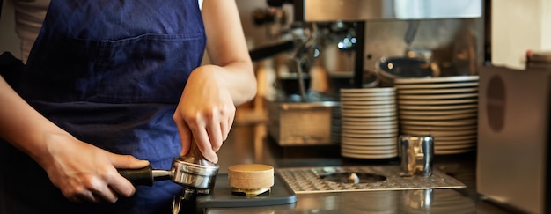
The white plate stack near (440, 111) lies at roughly 2.15 m from the camera.
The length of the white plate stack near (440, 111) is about 0.19 m.
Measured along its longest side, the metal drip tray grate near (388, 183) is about 0.34 m.
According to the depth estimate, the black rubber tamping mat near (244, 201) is 1.69 m from the camera.
